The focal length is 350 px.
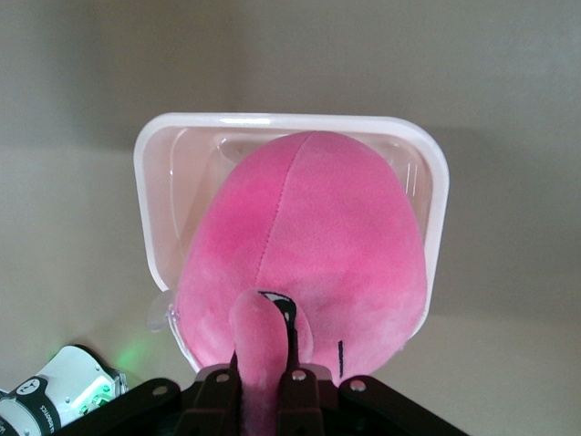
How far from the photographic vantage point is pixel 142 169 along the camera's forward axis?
0.41m

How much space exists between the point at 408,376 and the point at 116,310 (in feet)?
1.86

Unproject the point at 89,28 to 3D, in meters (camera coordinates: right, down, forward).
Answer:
(-0.301, -0.284, 0.526)

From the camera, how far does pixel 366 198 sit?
0.18m

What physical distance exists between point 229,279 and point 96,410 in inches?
2.67

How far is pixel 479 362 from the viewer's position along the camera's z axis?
1.603 ft

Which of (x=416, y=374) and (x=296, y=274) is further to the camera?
(x=416, y=374)

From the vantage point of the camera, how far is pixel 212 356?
15.4 cm

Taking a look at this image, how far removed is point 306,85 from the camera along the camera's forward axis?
447 millimetres

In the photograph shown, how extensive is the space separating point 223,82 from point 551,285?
495 mm

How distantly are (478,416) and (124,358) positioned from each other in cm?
67.9

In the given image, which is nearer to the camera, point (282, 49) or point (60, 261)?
point (282, 49)

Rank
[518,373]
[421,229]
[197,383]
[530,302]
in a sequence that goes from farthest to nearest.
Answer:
[518,373] > [530,302] > [421,229] > [197,383]

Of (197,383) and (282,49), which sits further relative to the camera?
(282,49)

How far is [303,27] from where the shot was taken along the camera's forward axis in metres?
0.43

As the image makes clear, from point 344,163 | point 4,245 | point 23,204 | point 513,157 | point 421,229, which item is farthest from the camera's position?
point 4,245

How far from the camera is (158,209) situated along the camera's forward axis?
0.44 meters

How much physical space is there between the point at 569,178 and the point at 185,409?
45.2 cm

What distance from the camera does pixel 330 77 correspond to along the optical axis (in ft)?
1.43

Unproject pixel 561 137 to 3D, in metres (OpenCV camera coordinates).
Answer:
(0.292, -0.087, 0.376)

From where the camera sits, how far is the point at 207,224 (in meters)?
0.18

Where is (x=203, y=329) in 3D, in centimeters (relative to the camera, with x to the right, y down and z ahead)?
(-3.9, 5.0, 15.8)

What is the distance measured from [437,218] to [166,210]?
32.4 cm
